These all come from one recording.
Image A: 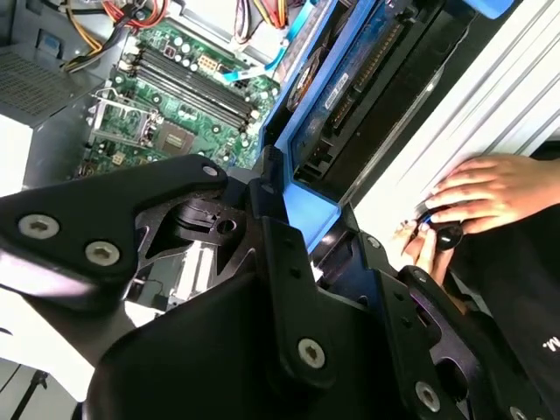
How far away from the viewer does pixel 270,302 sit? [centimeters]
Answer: 7.3 cm
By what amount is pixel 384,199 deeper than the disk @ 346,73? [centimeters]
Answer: 37.3 cm
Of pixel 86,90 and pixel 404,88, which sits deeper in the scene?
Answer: pixel 86,90
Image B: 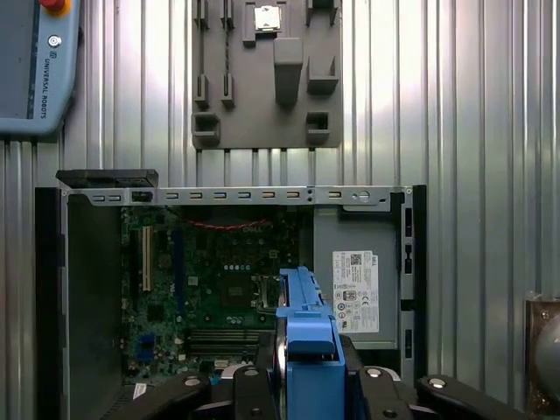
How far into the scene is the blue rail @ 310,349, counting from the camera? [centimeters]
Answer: 12.3 cm
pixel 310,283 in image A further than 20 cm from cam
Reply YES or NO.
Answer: NO
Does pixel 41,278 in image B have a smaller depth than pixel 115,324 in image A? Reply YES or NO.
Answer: NO
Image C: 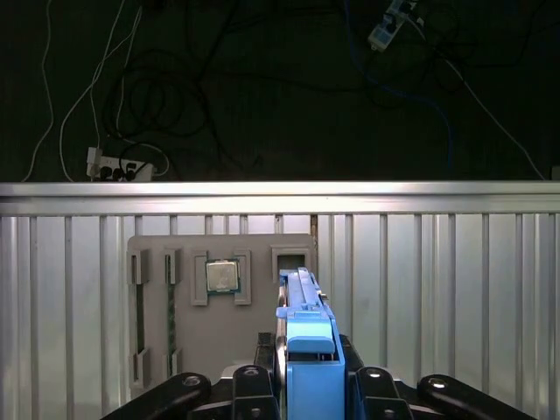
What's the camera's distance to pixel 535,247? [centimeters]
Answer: 39.9 cm
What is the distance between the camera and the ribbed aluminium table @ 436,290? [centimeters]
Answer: 39.7 cm
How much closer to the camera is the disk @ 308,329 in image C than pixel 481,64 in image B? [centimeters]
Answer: 35.0 cm
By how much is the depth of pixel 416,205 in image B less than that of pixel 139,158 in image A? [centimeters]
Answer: 11.8 cm
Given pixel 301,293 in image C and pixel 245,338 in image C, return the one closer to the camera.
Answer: pixel 301,293 in image C
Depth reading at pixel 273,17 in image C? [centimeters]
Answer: 121.4 cm
